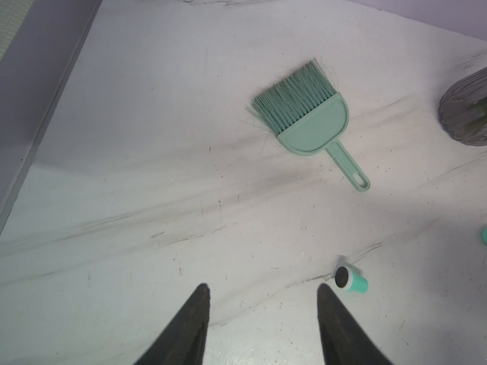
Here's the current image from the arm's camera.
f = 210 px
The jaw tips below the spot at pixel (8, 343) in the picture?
No.

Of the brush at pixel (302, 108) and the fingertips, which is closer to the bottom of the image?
The fingertips are nearer the bottom of the image than the brush at pixel (302, 108).

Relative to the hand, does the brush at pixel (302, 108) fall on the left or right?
Right, I think.

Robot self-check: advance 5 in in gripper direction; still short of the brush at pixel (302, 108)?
Yes.

